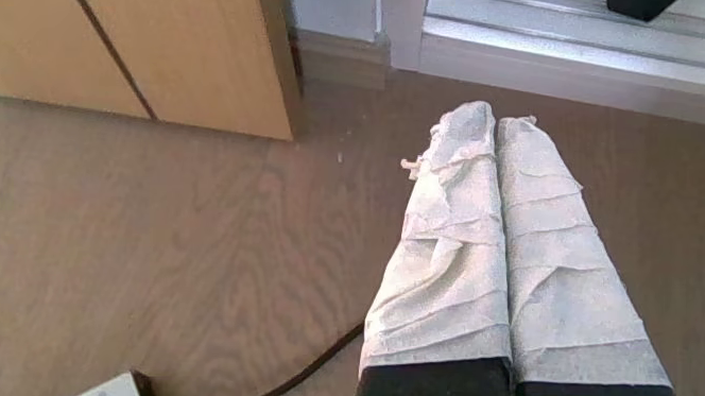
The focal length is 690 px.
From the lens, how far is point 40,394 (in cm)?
71.1

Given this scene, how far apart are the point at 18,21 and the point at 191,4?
18.7 cm

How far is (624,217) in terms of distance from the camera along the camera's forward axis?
75.0 centimetres

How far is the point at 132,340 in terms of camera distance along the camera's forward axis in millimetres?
727

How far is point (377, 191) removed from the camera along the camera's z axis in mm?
774

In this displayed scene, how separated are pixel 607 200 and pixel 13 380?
0.65m

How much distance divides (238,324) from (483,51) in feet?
1.32

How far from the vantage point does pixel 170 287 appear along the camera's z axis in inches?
29.31

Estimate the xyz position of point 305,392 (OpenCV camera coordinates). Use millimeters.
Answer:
(-44, 191, 700)

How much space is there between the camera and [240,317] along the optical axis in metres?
0.73

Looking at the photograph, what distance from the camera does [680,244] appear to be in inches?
28.97

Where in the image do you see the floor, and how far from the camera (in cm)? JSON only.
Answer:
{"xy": [9, 247], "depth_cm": 76.8}

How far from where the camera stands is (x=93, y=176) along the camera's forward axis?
79.2 centimetres

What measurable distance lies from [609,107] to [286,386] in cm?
48.9

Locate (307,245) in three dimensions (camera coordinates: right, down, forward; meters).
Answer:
(-0.046, 0.050, 0.755)
